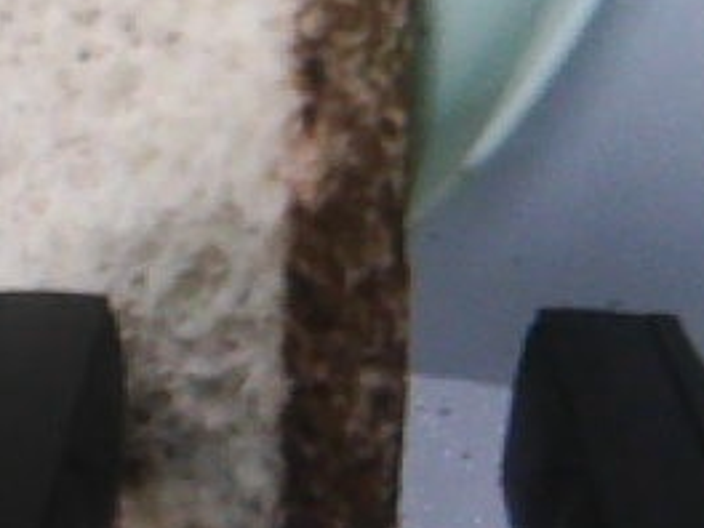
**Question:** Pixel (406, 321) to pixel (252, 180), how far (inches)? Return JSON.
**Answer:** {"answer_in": 0.8}

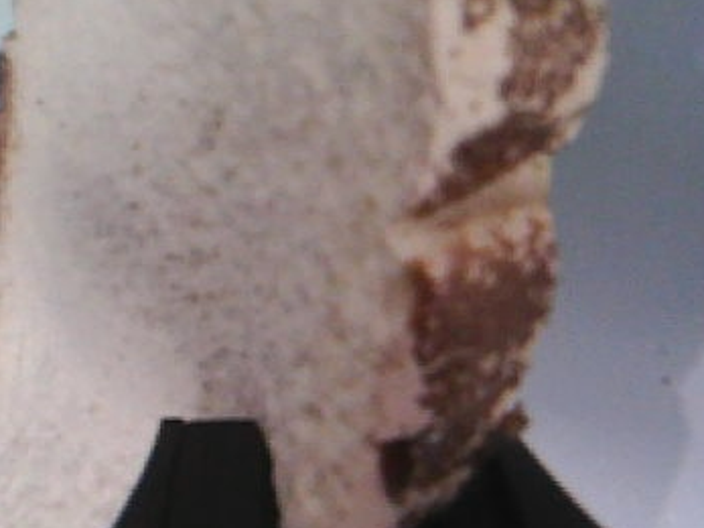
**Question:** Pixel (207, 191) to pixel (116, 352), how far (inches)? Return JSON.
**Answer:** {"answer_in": 1.3}

